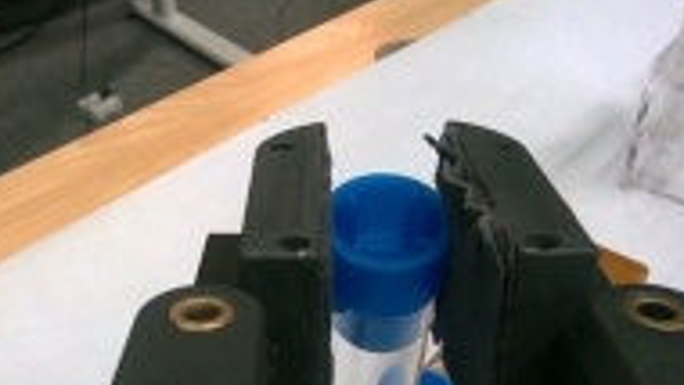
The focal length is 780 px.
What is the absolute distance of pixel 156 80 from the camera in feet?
5.757

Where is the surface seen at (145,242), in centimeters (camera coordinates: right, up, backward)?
(-10.0, -2.5, -39.5)

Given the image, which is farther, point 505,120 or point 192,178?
point 505,120

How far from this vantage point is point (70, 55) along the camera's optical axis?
185.4cm

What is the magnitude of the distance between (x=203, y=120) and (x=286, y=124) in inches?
2.82

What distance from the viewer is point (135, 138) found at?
1.654ft

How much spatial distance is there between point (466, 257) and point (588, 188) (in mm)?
356

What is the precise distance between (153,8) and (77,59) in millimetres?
237

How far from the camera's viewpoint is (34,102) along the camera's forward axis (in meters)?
1.694

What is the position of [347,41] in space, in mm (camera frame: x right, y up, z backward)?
(3, 117, -603)

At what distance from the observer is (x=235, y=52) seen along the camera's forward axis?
1767 mm

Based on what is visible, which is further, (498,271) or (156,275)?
(156,275)

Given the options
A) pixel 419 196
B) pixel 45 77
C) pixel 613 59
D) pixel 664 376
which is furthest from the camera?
pixel 45 77

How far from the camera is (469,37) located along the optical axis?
22.15 inches

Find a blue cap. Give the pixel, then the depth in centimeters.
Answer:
(387, 250), 9.7 centimeters

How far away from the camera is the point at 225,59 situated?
5.739ft

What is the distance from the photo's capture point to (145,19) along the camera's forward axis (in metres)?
1.967

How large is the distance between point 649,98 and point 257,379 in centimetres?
36.6
